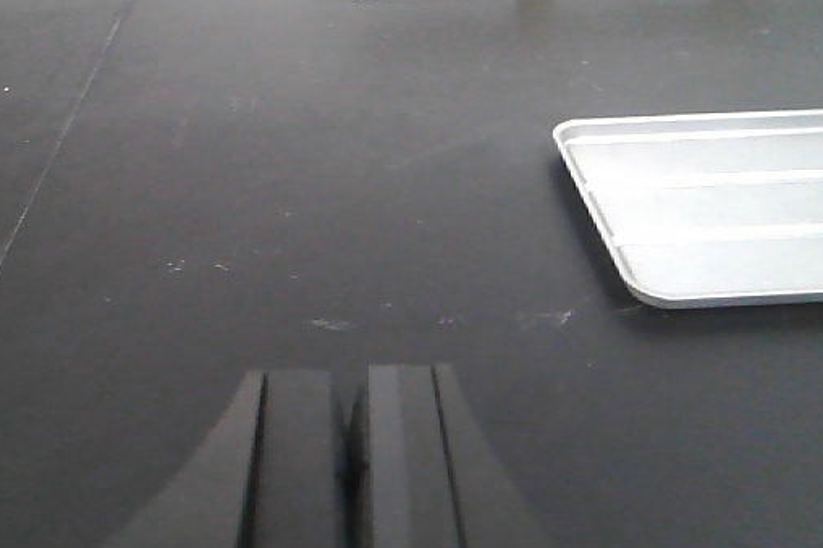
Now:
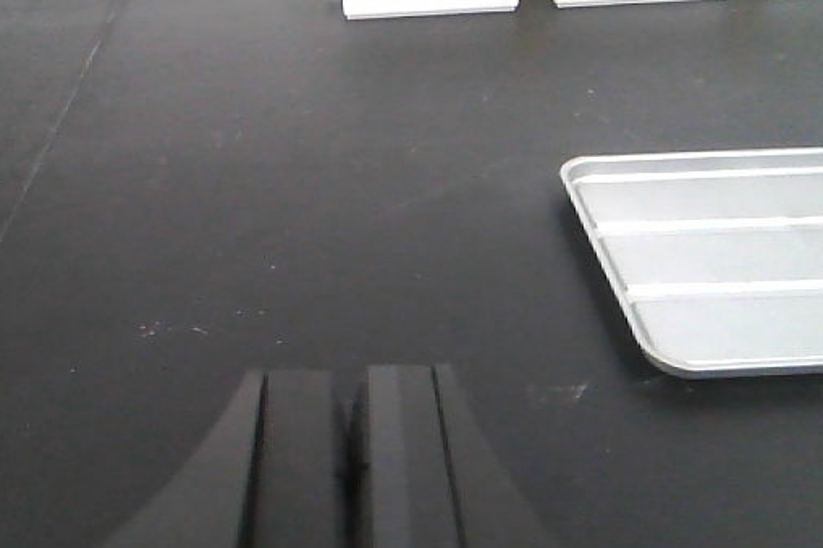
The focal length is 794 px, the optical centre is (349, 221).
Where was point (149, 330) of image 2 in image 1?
[175, 267]
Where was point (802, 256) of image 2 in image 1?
[775, 205]
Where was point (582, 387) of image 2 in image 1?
[568, 313]
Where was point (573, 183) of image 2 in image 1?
[565, 144]
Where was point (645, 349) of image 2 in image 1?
[629, 284]
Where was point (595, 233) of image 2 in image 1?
[585, 187]
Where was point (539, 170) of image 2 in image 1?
[535, 132]
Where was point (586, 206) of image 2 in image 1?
[577, 163]
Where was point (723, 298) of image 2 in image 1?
[700, 240]
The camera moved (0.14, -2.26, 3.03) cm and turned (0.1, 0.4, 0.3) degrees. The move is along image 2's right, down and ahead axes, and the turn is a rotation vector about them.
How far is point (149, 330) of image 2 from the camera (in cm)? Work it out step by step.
Match in image 1: (175, 267)
Lens distortion: small
With the camera's turn undone = (175, 267) rotated by (-0.1, -0.4, -0.3) degrees = (169, 269)
Shift in y = 269 - 330 = -61 px
Pixels from centre = 269 - 221 = 48 px
Depth = (focal length · move down - pixels from centre · move ahead) / shift = (794 · (-2.26) - 48 · 3.03) / (-61) = (-1794.44 - 145.44) / (-61) = -1939.88 / (-61) = 31.8 cm
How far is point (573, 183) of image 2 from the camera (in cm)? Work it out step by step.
Match in image 1: (565, 144)
Lens distortion: small
With the camera's turn undone = (565, 144) rotated by (-0.1, -0.4, -0.3) degrees = (559, 144)
Shift in y = 144 - 183 = -39 px
Pixels from centre = 144 - 221 = -77 px
Depth = (focal length · move down - pixels from centre · move ahead) / shift = (794 · (-2.26) - (-77) · 3.03) / (-39) = (-1794.44 - (-233.31)) / (-39) = -1561.13 / (-39) = 40.0 cm
